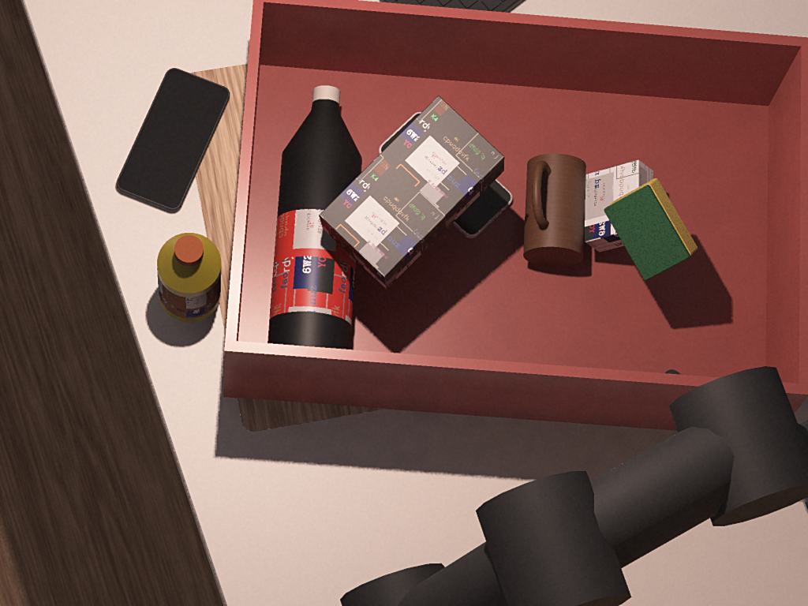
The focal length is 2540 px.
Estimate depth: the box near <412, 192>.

Along the camera's viewing axis, the box near <412, 192> is 2.64 m out.

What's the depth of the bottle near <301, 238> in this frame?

The camera is separated from the bottle near <301, 238> by 2.70 m.

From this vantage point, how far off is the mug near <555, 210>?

The mug near <555, 210> lies at roughly 2.75 m from the camera.

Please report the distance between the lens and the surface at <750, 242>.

Judging by eye, the surface at <750, 242> is 2.83 m from the camera.

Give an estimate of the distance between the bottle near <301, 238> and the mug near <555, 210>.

A straight line from the bottle near <301, 238> to the mug near <555, 210> would be 0.28 m long.

